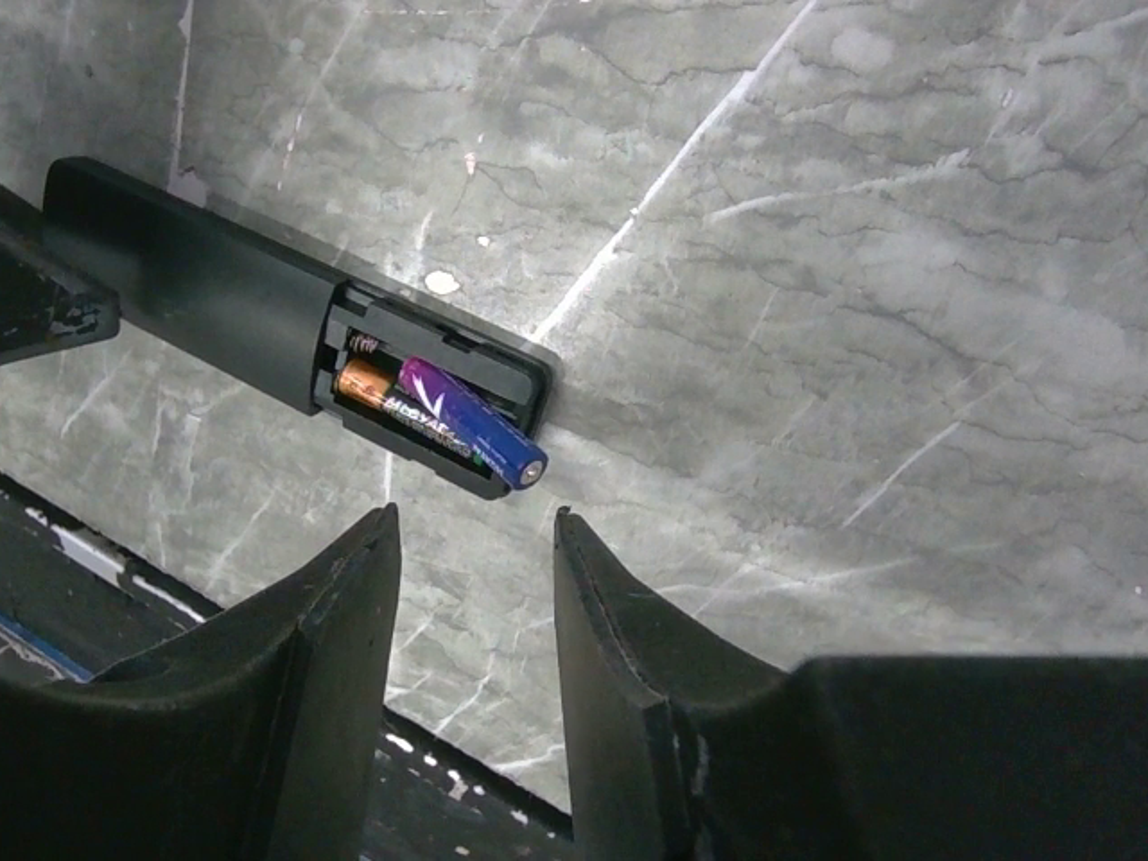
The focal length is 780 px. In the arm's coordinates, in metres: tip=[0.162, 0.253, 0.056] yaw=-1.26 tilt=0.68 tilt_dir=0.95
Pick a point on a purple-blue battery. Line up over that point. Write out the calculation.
Purple-blue battery: at (513, 456)
Spot straight below the gripper: (523, 482)
Error right in the picture ≈ -0.002 m
Error up in the picture ≈ 0.006 m
Picture right, in the arm's axes = (cos(yaw), sin(yaw)) = (cos(-1.26), sin(-1.26)) = (0.306, -0.952)
Picture up, in the arm's axes = (-sin(yaw), cos(yaw)) = (0.952, 0.306)
Move = error right × picture right + error up × picture up = -0.002 × (0.306, -0.952) + 0.006 × (0.952, 0.306) = (0.005, 0.004) m
Target = tip + move = (0.162, 0.253) + (0.005, 0.004) = (0.167, 0.257) m
Length of the move = √(0.005² + 0.004²) = 0.006 m
Lined up before moving (within 0.02 m)? 0.006 < 0.02, so yes
